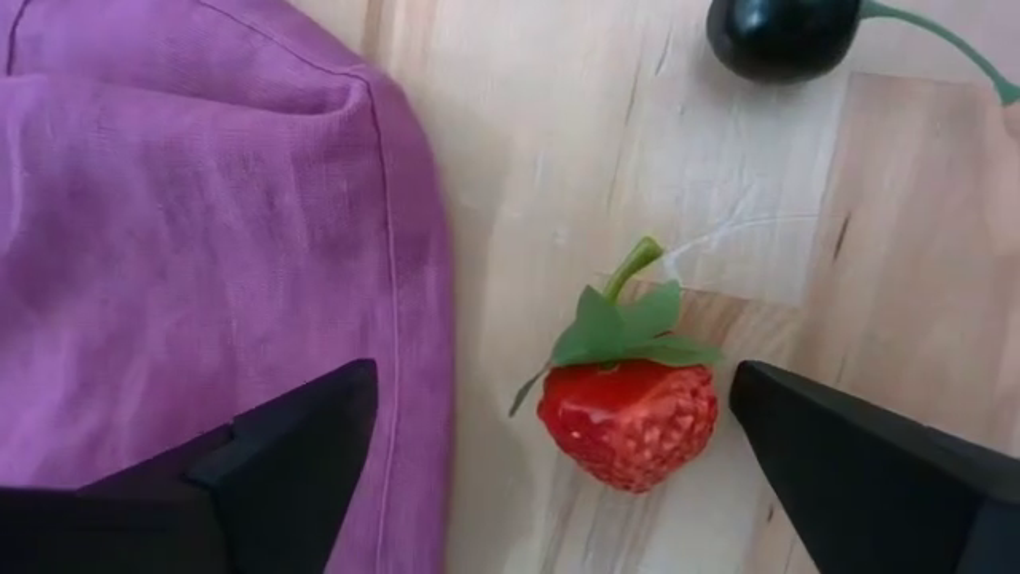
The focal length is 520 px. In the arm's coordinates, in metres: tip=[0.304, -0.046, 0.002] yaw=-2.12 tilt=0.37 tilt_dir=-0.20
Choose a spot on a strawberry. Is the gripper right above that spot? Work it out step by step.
Strawberry: at (625, 413)
Going straight down, the gripper lands at: (562, 382)
Error right in the picture ≈ 0.012 m
Error up in the picture ≈ -0.003 m
Picture right, in the arm's axes = (cos(yaw), sin(yaw)) = (cos(-2.12), sin(-2.12)) = (-0.522, -0.853)
Picture up, in the arm's axes = (-sin(yaw), cos(yaw)) = (0.853, -0.522)
Move = error right × picture right + error up × picture up = 0.012 × (-0.522, -0.853) + (-0.003) × (0.853, -0.522) = (-0.009, -0.009) m
Goal = tip + move = (0.304, -0.046) + (-0.009, -0.009) = (0.295, -0.055) m
Distance to move = √((-0.009)² + (-0.009)²) = 0.013 m
Lined up (within 0.02 m)? 0.013 < 0.02, so yes
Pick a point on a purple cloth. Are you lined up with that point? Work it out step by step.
Purple cloth: at (177, 239)
Going straight down, the gripper lands at: (562, 382)
Error right in the picture ≈ -0.082 m
Error up in the picture ≈ 0.031 m
Picture right, in the arm's axes = (cos(yaw), sin(yaw)) = (cos(-2.12), sin(-2.12)) = (-0.522, -0.853)
Picture up, in the arm's axes = (-sin(yaw), cos(yaw)) = (0.853, -0.522)
Move = error right × picture right + error up × picture up = -0.082 × (-0.522, -0.853) + 0.031 × (0.853, -0.522) = (0.069, 0.054) m
Goal = tip + move = (0.304, -0.046) + (0.069, 0.054) = (0.373, 0.008) m
Distance to move = √(0.069² + 0.054²) = 0.088 m
Lined up (within 0.02 m)? 0.088 ≥ 0.02, so no
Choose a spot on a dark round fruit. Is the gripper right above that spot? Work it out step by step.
Dark round fruit: at (784, 37)
Going straight down, the gripper lands at: (562, 382)
Error right in the picture ≈ 0.041 m
Error up in the picture ≈ 0.066 m
Picture right, in the arm's axes = (cos(yaw), sin(yaw)) = (cos(-2.12), sin(-2.12)) = (-0.522, -0.853)
Picture up, in the arm's axes = (-sin(yaw), cos(yaw)) = (0.853, -0.522)
Move = error right × picture right + error up × picture up = 0.041 × (-0.522, -0.853) + 0.066 × (0.853, -0.522) = (0.035, -0.069) m
Goal = tip + move = (0.304, -0.046) + (0.035, -0.069) = (0.339, -0.115) m
Distance to move = √(0.035² + (-0.069)²) = 0.077 m
Lined up (within 0.02 m)? 0.077 ≥ 0.02, so no
